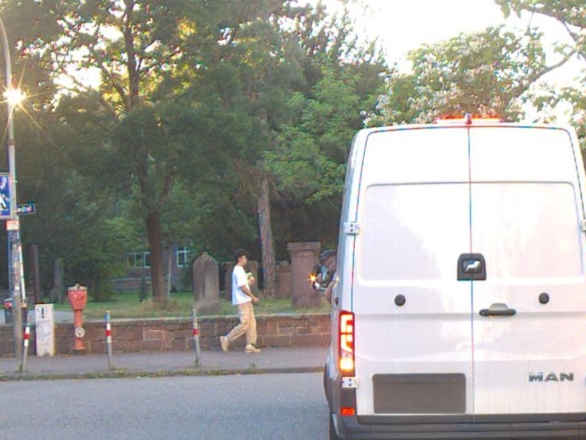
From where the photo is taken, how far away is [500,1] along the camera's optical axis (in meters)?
23.3

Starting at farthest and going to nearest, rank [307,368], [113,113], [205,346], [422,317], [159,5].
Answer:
[113,113] > [159,5] > [205,346] > [307,368] > [422,317]

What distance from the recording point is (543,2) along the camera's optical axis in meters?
24.3

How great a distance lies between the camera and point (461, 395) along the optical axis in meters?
9.29

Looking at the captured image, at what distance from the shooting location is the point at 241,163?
46.8m

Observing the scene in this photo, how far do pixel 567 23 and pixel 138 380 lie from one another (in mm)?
9996

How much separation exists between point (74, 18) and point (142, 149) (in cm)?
488

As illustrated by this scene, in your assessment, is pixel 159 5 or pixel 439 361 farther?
pixel 159 5

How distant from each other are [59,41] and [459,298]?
39.4m

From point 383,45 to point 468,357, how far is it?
5998 cm

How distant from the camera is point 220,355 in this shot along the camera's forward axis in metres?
24.7

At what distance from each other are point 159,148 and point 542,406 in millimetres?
31830

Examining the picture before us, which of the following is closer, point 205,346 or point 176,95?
point 205,346

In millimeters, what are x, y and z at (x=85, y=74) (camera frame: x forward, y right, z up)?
(51405, -7860, 5225)

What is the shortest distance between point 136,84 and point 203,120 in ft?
21.7

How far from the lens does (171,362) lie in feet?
77.4

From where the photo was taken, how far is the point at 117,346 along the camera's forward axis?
25867 millimetres

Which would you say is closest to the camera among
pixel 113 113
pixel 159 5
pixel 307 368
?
pixel 307 368

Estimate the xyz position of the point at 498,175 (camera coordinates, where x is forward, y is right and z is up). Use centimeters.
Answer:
(940, 144, 30)

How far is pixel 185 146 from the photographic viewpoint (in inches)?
1584

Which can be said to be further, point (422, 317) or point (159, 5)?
point (159, 5)

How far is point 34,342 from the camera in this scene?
25999 mm

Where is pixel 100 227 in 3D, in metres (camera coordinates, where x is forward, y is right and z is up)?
(73.57, -10.47, -0.42)
